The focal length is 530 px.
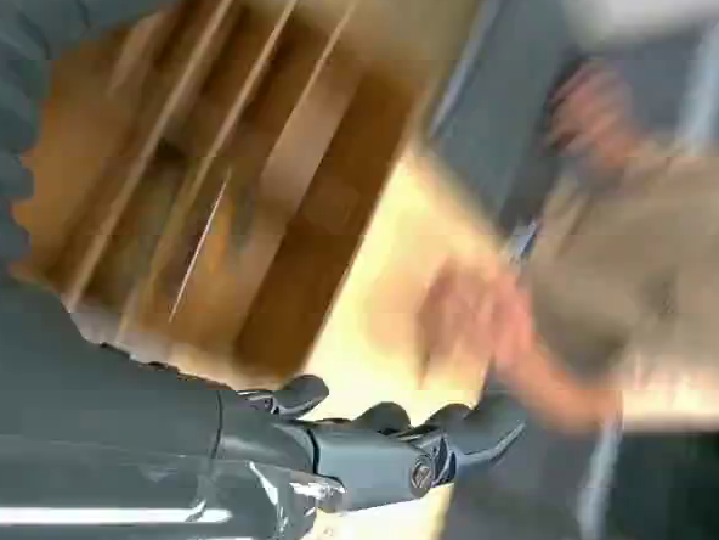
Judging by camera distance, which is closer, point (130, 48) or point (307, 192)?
point (130, 48)

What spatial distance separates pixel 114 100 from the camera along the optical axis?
298mm

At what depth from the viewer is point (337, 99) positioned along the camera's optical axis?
1.310 feet

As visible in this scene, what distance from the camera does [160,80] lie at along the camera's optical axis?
1.021 ft

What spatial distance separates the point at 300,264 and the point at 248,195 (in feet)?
0.193

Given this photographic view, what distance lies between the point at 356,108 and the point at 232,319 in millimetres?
177

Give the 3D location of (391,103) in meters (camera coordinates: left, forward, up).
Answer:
(-0.023, 0.374, 0.118)

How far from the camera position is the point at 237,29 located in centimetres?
32.9

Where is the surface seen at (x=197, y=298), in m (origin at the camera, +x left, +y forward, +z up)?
(0.104, 0.343, -0.018)

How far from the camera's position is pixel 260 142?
0.350 meters

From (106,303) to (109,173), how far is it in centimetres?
7.3

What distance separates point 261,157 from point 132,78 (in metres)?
0.087

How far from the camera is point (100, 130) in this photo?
29.3cm

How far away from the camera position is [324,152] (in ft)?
1.292

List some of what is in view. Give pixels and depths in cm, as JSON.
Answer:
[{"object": "box", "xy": [266, 189], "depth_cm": 36.9}]

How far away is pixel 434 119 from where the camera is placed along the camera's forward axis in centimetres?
56.5
